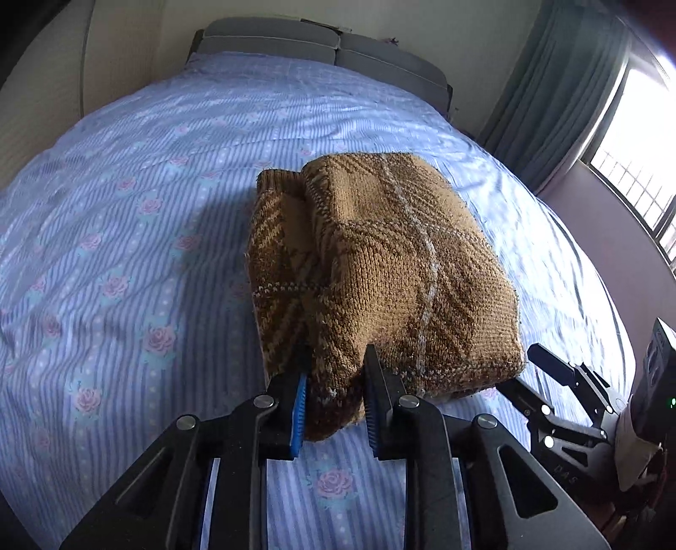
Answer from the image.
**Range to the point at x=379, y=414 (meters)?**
0.07 m

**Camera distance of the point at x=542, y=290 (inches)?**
13 in

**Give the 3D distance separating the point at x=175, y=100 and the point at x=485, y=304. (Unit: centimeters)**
68 cm

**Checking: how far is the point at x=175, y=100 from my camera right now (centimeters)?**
39 cm

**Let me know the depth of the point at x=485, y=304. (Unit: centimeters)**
14 cm

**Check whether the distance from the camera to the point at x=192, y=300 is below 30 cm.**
Yes

